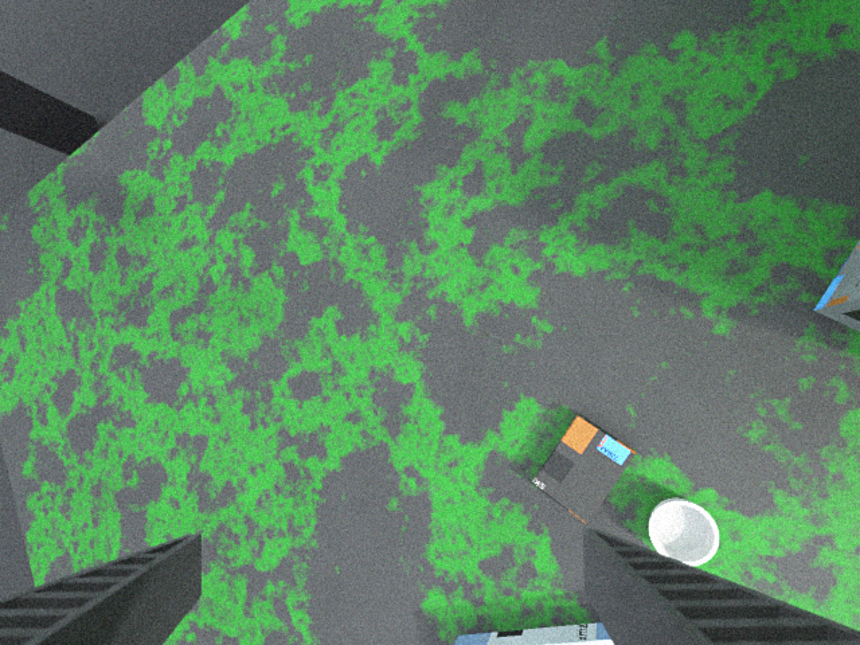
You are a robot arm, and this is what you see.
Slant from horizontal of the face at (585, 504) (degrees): 0
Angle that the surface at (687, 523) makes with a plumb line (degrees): 90
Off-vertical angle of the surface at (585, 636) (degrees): 2
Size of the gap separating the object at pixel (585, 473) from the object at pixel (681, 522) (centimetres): 2.5
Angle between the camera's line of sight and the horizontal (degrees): 70
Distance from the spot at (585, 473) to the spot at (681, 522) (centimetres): 6.0
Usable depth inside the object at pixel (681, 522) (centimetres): 1.3
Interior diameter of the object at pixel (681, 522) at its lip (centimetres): 3.1
